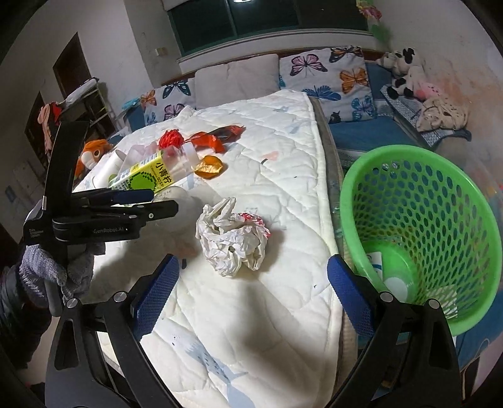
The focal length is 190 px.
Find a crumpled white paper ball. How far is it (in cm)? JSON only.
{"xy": [233, 238], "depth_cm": 14.6}
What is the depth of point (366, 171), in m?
0.220
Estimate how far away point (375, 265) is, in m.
0.297
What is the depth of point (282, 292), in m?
0.145
